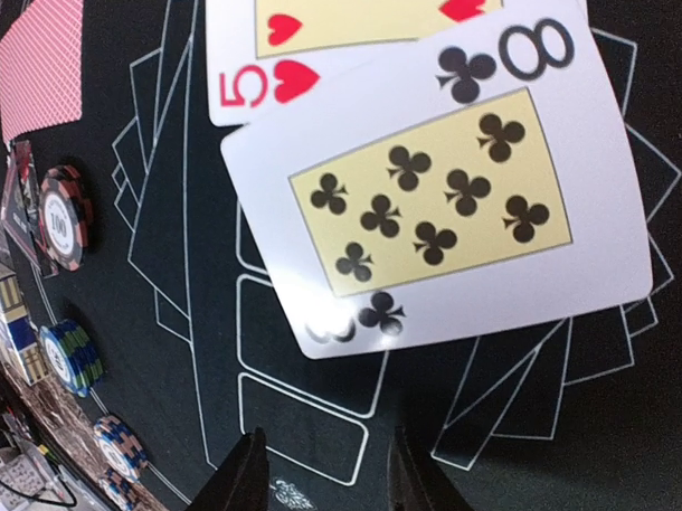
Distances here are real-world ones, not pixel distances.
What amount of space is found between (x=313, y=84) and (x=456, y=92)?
0.031 m

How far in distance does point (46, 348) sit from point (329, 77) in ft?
0.660

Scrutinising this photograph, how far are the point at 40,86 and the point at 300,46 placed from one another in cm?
13.8

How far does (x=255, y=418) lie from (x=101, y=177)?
0.341 ft

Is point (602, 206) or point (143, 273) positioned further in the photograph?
point (143, 273)

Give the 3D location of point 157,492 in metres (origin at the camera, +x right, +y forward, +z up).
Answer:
(-0.122, 0.202, -0.159)

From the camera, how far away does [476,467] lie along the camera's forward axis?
0.303ft

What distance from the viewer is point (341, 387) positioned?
102 mm

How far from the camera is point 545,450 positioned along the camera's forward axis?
82mm

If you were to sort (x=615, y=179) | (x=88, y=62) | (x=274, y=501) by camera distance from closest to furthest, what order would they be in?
(x=615, y=179)
(x=88, y=62)
(x=274, y=501)

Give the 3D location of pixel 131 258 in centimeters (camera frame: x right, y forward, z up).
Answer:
(-7.6, 12.5, -0.1)

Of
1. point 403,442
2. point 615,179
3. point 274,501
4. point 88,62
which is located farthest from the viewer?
point 274,501

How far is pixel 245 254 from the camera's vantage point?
3.98 inches

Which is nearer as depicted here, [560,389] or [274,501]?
[560,389]

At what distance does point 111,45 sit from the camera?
0.100 meters

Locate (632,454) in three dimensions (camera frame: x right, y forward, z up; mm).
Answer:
(77, 71, -52)

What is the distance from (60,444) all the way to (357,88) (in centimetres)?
46.5

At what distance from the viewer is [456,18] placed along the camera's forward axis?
6.2 cm

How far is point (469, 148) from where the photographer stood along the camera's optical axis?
0.230 ft

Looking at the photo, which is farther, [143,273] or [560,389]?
[143,273]

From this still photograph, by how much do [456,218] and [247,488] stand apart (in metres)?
0.072

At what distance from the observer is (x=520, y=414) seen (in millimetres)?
82

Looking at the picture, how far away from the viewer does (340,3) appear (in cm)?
7.0
